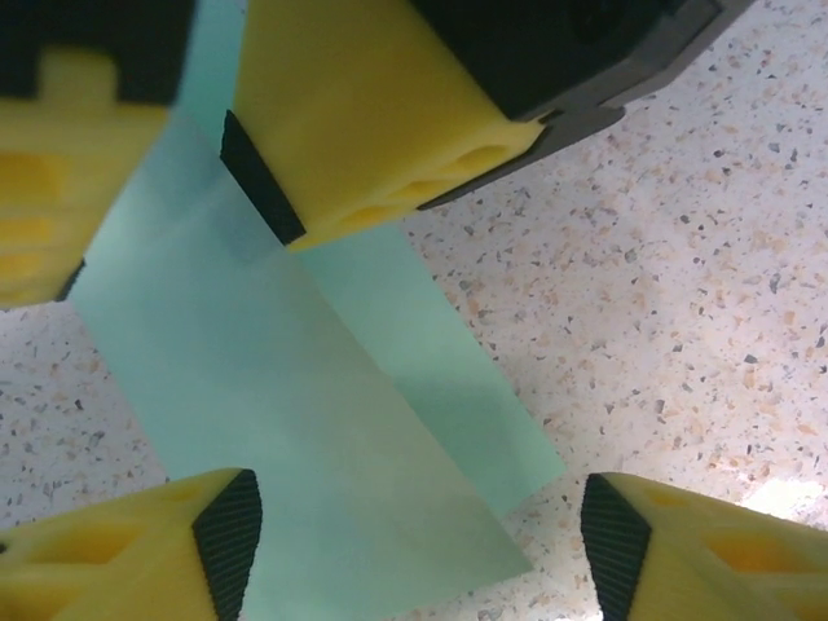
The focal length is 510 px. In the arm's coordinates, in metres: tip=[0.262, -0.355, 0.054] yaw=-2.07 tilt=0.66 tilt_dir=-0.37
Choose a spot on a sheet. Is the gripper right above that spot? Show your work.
Sheet: at (285, 414)
Where the gripper would land: (437, 466)
Gap right in the image: about -0.043 m
Gap up in the image: about 0.013 m
Image right, in the arm's axes = (cos(yaw), sin(yaw)) = (cos(-2.07), sin(-2.07)) = (-0.479, -0.878)
Image up, in the arm's axes = (-sin(yaw), cos(yaw)) = (0.878, -0.479)
Move = gap right * image right + gap up * image up = -0.043 * (-0.479, -0.878) + 0.013 * (0.878, -0.479) = (0.032, 0.032) m
New position = tip + move = (0.262, -0.355) + (0.032, 0.032) = (0.294, -0.323) m
Distance to move = sqrt(0.032^2 + 0.032^2) = 0.045 m
Lined up (within 0.02 m)? 0.045 >= 0.02, so no
